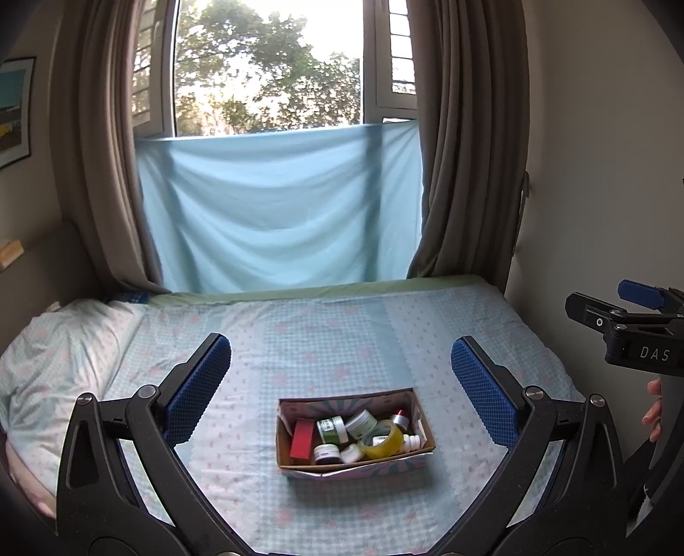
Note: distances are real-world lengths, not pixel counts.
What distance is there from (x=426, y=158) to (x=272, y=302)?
804mm

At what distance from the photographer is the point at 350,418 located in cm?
55.5

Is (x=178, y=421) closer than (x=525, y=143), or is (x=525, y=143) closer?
(x=178, y=421)

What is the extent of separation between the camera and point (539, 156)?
2.626 ft

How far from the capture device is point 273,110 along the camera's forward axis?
37.29 inches

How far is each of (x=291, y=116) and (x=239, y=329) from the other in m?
0.863

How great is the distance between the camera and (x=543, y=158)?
0.779 metres

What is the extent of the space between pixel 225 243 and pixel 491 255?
125.4 centimetres

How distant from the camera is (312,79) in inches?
35.68

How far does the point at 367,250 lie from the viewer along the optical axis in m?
1.258

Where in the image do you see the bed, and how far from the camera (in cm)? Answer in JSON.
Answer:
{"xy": [299, 342], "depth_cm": 80.5}

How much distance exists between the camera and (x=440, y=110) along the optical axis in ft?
2.661

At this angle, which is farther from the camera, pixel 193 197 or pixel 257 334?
pixel 193 197

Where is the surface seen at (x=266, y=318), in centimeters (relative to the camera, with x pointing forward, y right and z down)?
(89.5, -26.6, 20.0)

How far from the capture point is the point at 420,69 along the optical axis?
0.749m

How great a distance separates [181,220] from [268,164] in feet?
1.622

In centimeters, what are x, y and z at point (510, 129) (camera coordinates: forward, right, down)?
(82.2, 69.3, -54.6)

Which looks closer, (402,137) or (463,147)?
(463,147)

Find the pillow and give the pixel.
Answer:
(64, 338)
